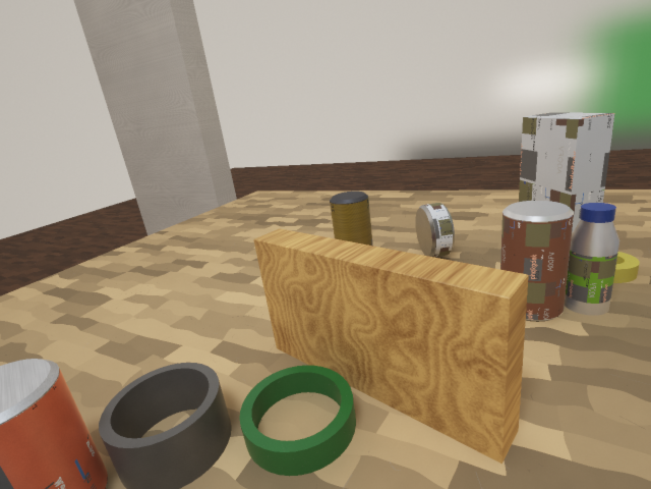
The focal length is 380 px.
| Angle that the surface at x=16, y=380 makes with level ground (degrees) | 0 |
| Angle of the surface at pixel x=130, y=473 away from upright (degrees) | 0 |
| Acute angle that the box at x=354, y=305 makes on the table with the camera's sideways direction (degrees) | 42 |
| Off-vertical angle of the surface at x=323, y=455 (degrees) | 0 |
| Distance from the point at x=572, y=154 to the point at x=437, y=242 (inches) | 8.6 |
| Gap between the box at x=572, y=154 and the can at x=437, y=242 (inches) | 6.3 |
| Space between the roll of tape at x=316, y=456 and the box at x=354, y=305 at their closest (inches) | 0.5 |
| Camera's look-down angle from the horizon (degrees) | 21 |
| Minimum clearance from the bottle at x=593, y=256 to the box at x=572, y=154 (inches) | 5.5 |
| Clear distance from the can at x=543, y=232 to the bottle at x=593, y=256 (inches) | 0.2 |
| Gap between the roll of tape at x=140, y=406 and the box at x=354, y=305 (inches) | 3.6 |
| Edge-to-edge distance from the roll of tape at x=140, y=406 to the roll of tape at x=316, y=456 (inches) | 0.5 |
